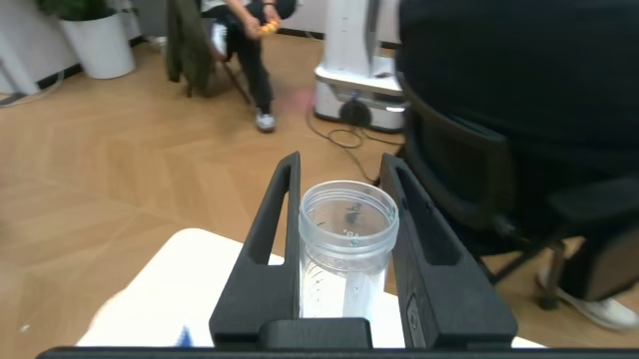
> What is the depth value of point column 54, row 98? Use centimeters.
217.3
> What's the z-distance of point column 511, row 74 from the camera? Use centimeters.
50.6
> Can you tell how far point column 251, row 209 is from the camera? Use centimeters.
145.0
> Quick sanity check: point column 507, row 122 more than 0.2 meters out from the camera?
yes
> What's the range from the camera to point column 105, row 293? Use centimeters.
115.3
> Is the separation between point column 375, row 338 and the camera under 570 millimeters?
yes
